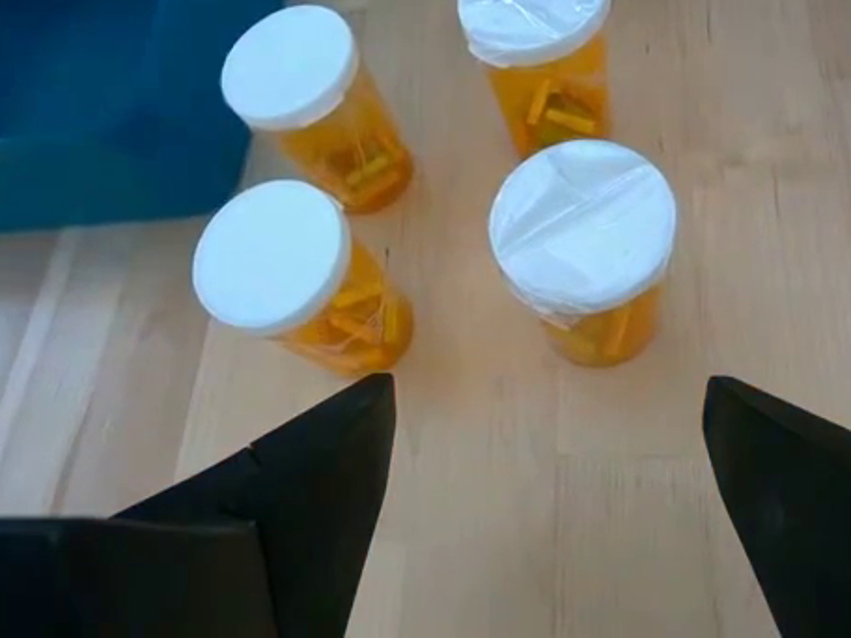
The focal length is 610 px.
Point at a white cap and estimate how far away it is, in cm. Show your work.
Location: (273, 247)
Edges: (214, 316), (331, 199)
Span in pixels = sqrt((331 - 214)^2 + (316 - 199)^2) = 165 px
Real span ≈ 4.5 cm
Depth = focal length * real span / span in pixels = 610 * 4.5 / 165 = 16.6 cm
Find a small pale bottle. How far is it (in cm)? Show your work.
Location: (585, 211)
Edges: (488, 230), (665, 268)
Span in pixels = sqrt((665 - 488)^2 + (268 - 230)^2) = 181 px
Real span ≈ 4.3 cm
Depth = focal length * real span / span in pixels = 610 * 4.3 / 181 = 14.5 cm
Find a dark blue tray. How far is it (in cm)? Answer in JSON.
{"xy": [90, 144], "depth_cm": 20.5}
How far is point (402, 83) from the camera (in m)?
0.271
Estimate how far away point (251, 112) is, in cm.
18.8
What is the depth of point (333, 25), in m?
0.194
